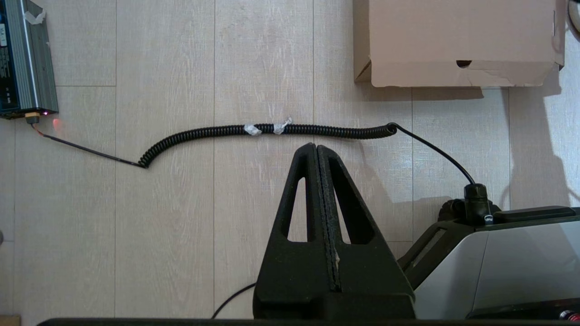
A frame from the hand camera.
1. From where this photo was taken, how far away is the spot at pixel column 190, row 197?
59.3 cm
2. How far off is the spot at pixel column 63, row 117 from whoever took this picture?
59.3 cm
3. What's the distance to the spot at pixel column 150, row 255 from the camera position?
59.4 cm
